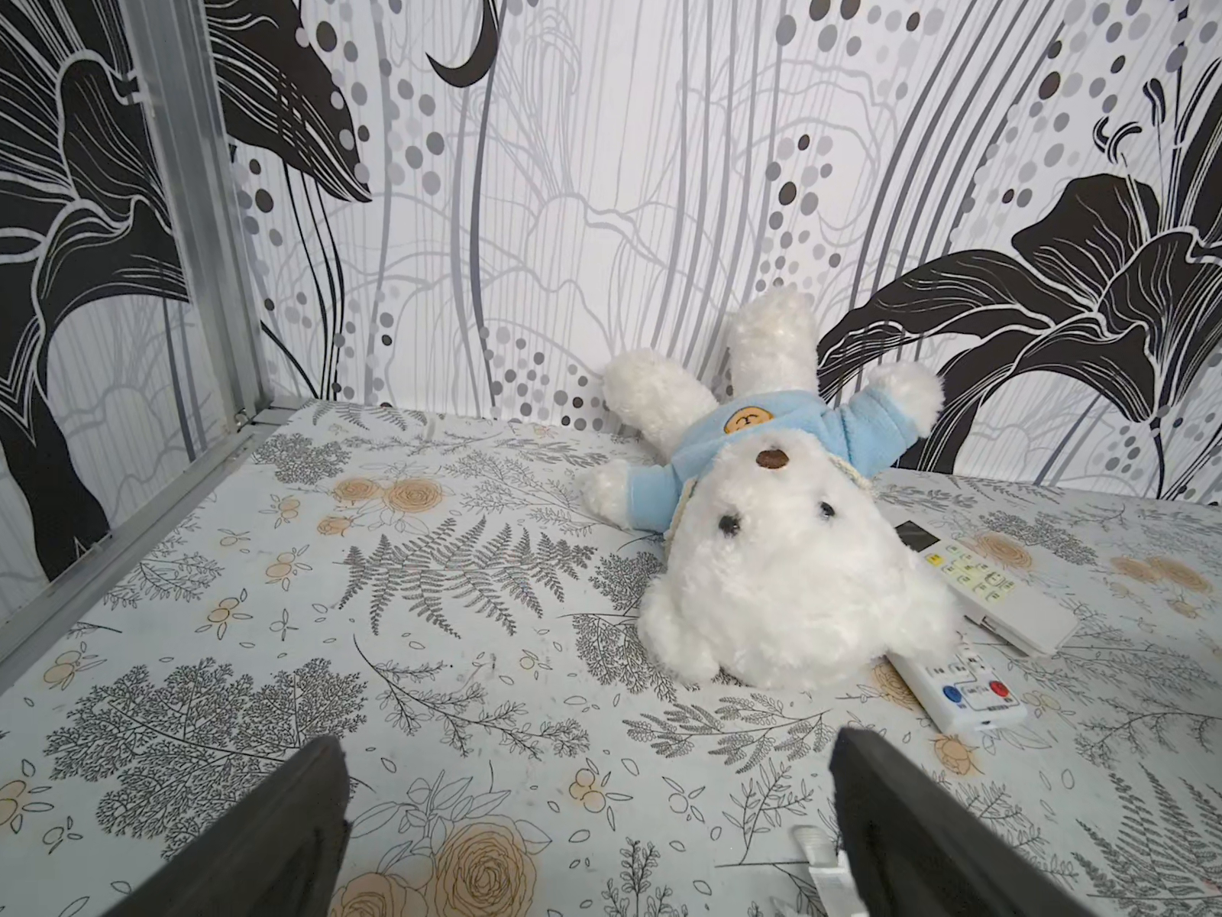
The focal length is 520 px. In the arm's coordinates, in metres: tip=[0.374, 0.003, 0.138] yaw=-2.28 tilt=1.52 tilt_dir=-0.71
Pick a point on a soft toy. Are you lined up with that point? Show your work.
Soft toy: pixel (792, 590)
Going straight down, the gripper lands: below the image
Offset right in the image: about 0.104 m
Offset up in the image: about 0.121 m
Image right, in the arm's axes = (cos(yaw), sin(yaw)) = (cos(-2.28), sin(-2.28)) = (-0.651, -0.759)
Image up, in the arm's axes = (-sin(yaw), cos(yaw)) = (0.759, -0.651)
Move = offset right * image right + offset up * image up = 0.104 * (-0.651, -0.759) + 0.121 * (0.759, -0.651) = (0.024, -0.158) m
Target = tip + move = (0.374, 0.003) + (0.024, -0.158) = (0.398, -0.155) m
Length of the move = sqrt(0.024^2 + (-0.158)^2) = 0.160 m
Lined up (within 0.02 m)? 0.160 >= 0.02, so no
